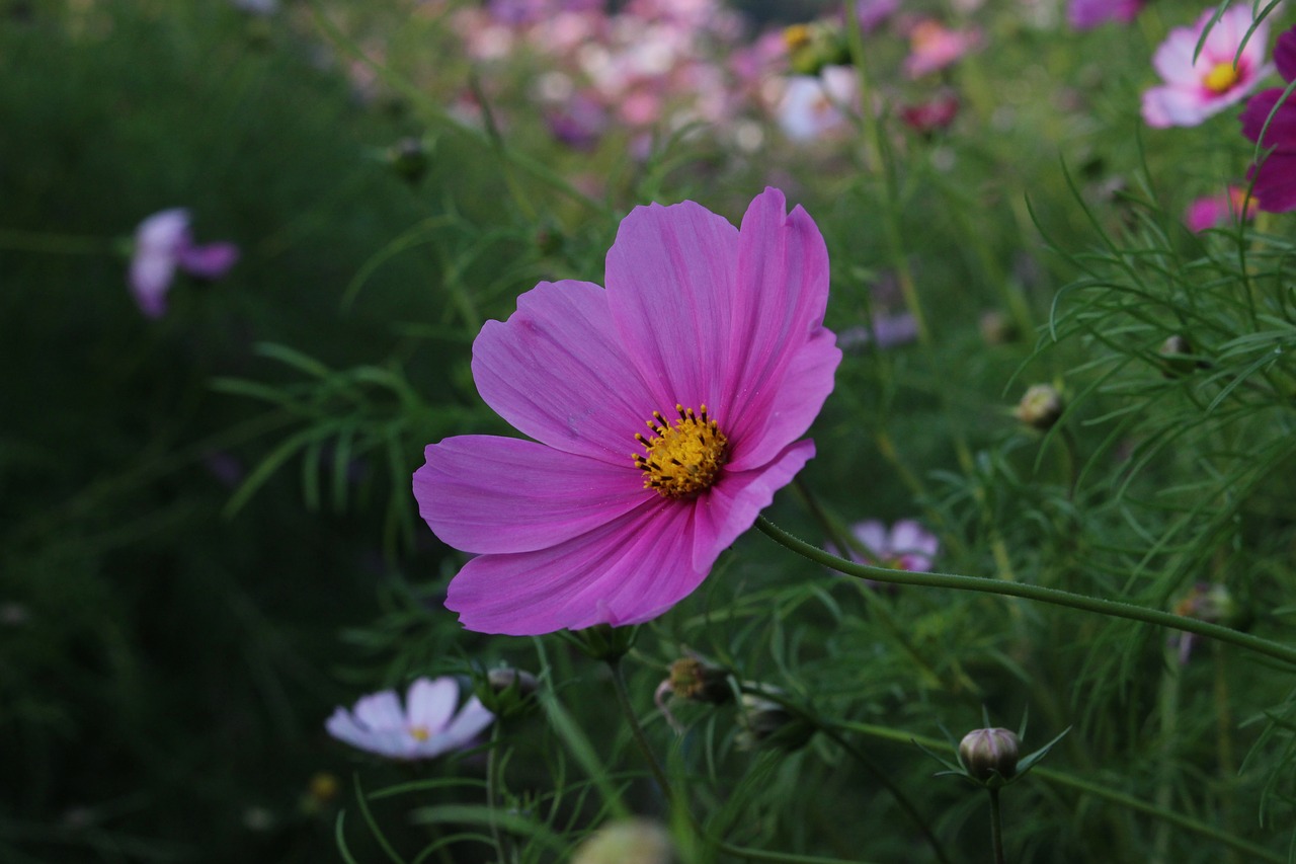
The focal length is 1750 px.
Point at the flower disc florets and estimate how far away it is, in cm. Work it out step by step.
Location: (681, 454)
Edges: (644, 488), (716, 423)
Size in pixels = √((716 − 644)² + (488 − 423)²) = 97 px
True size ≈ 1.3 cm
Depth = focal length × true size ÷ size in pixels = 1750 × 1.3 ÷ 97 = 23.5 cm
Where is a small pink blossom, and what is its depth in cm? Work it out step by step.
Location: (635, 421)
Edges: (464, 624), (806, 216)
Size in pixels = √((806 − 464)² + (624 − 216)²) = 532 px
True size ≈ 7.4 cm
Depth = focal length × true size ÷ size in pixels = 1750 × 7.4 ÷ 532 = 24.3 cm
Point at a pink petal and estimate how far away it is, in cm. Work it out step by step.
Location: (583, 576)
Edges: (449, 608), (690, 550)
Size in pixels = √((690 − 449)² + (608 − 550)²) = 248 px
True size ≈ 3.3 cm
Depth = focal length × true size ÷ size in pixels = 1750 × 3.3 ÷ 248 = 23.3 cm
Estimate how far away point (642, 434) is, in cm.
25.4
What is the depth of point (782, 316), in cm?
22.9
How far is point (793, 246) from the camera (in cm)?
22.6
